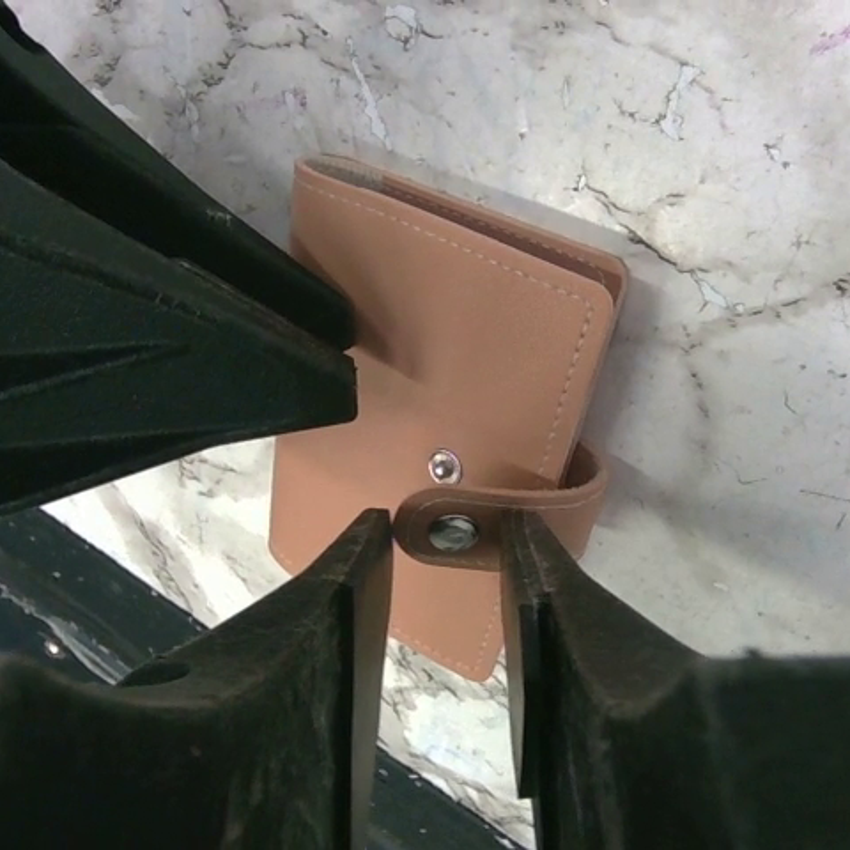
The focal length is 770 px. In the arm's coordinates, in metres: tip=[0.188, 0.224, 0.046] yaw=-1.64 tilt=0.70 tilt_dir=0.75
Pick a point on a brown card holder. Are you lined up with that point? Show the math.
Brown card holder: pixel (486, 300)
Spot straight below the gripper: (448, 524)
Error right in the image: about -0.002 m
Error up in the image: about 0.040 m
Image right, in the arm's axes = (cos(yaw), sin(yaw)) = (cos(-1.64), sin(-1.64)) = (-0.069, -0.998)
Image up, in the arm's axes = (-sin(yaw), cos(yaw)) = (0.998, -0.069)
Move = error right * image right + error up * image up = -0.002 * (-0.069, -0.998) + 0.040 * (0.998, -0.069) = (0.040, -0.001) m
New position = tip + move = (0.188, 0.224) + (0.040, -0.001) = (0.228, 0.223) m
Length of the move = sqrt(0.040^2 + (-0.001)^2) = 0.040 m
Lined up (within 0.02 m)? 0.040 >= 0.02, so no
